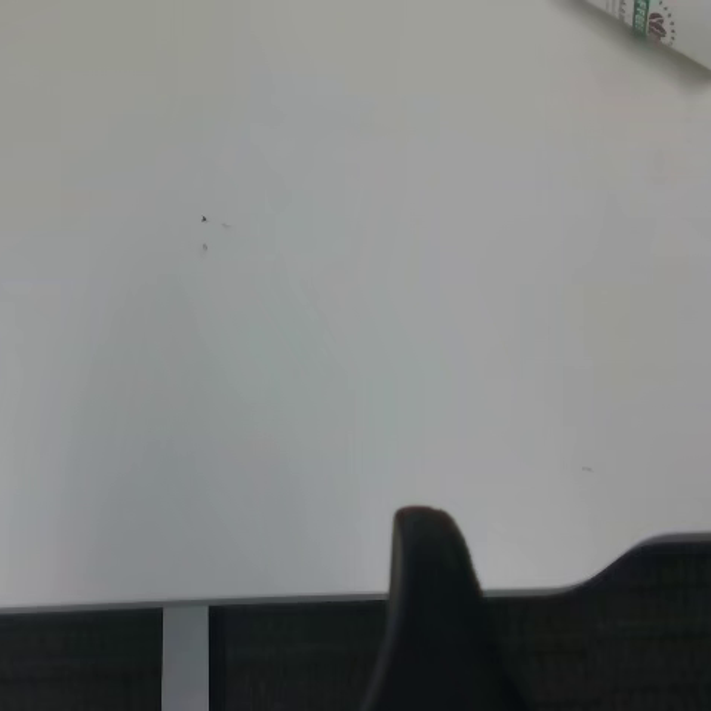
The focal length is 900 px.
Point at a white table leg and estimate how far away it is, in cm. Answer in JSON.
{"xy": [185, 661], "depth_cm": 122.8}
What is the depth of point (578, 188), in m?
0.591
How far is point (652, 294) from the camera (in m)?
0.556
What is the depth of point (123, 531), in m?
0.511
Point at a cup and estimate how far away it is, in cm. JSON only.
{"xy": [658, 27], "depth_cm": 62.0}
